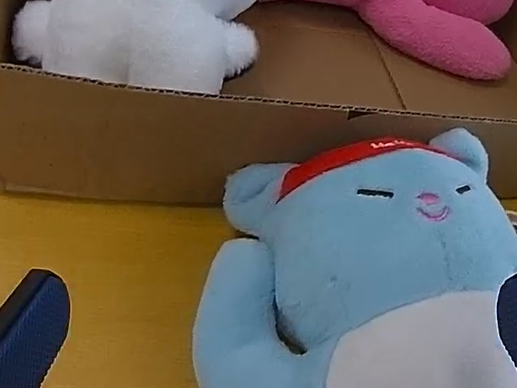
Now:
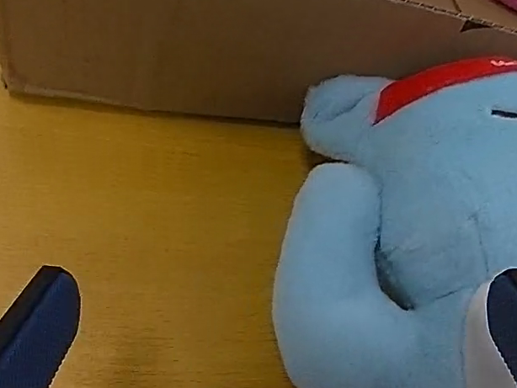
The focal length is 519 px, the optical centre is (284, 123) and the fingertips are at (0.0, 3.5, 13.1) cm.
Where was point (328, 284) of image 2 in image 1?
[231, 334]
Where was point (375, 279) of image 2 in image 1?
[273, 329]
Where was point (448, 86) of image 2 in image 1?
[329, 170]
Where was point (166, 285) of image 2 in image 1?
[113, 337]
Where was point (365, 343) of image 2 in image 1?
[258, 380]
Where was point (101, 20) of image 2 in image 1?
[53, 137]
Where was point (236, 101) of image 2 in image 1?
[171, 189]
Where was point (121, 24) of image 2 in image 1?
[69, 140]
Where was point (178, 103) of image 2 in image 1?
[125, 193]
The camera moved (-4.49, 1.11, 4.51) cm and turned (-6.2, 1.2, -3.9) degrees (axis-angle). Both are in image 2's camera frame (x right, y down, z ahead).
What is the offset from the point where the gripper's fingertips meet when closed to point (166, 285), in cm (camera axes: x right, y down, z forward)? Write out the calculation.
Match in image 1: (113, 337)
Lens distortion: too large to triangulate
Depth ≈ 18.1 cm
Right of the camera ≈ -4.3 cm
Down from the camera ≈ 6.0 cm
Offset = (right, down, depth) − fingertips = (-4.3, 6.0, 18.1) − (0.0, 3.5, 13.1) = (-4.3, 2.5, 5.0) cm
Would closing now pinch that exact spot? no
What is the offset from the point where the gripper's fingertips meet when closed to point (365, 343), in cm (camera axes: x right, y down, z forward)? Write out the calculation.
Match in image 1: (258, 380)
Lens distortion: too large to triangulate
Depth ≈ 14.2 cm
Right of the camera ≈ 2.4 cm
Down from the camera ≈ 6.5 cm
Offset = (right, down, depth) − fingertips = (2.4, 6.5, 14.2) − (0.0, 3.5, 13.1) = (2.4, 3.0, 1.1) cm
Would closing now pinch that exact spot? no
